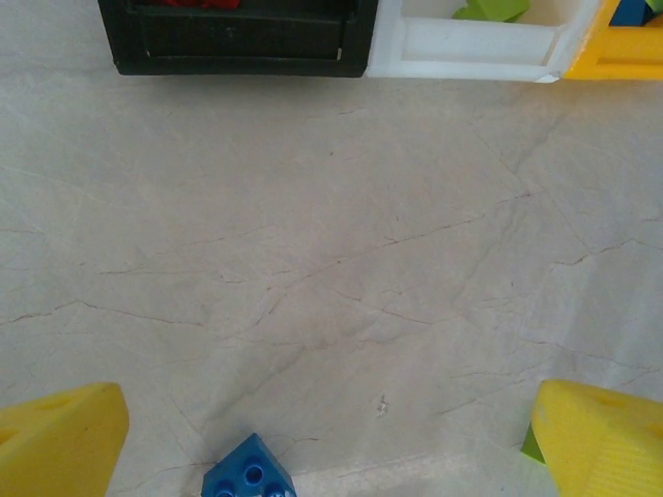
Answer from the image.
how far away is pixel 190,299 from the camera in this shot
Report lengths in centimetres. ~20.5 centimeters.
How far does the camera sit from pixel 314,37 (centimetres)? ~19.4 centimeters.
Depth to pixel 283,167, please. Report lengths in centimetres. ~22.4 centimeters.
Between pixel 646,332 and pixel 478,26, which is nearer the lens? Pixel 478,26.
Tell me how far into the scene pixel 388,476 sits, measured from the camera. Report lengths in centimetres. ~21.6 centimeters.
